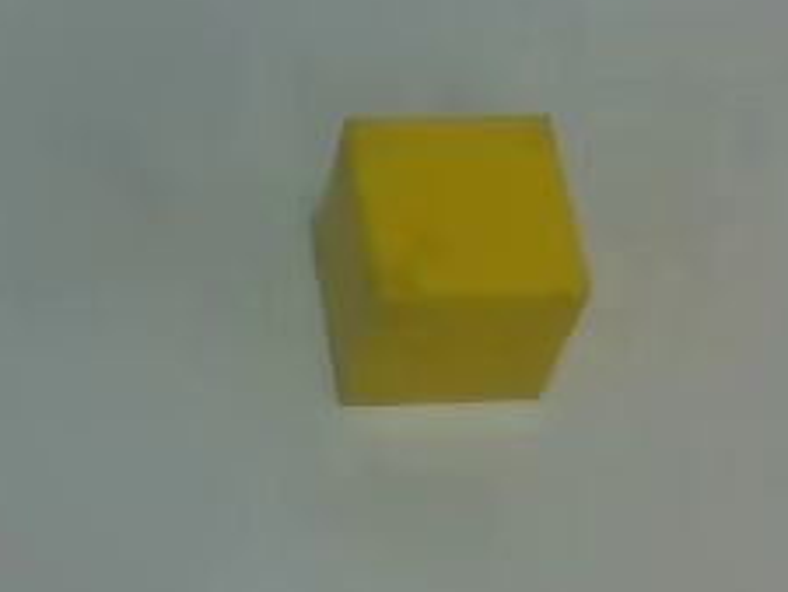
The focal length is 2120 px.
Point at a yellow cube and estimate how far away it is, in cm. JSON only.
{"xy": [450, 264], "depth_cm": 37.4}
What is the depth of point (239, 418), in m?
0.395
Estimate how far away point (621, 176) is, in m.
0.435
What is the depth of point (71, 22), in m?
0.444
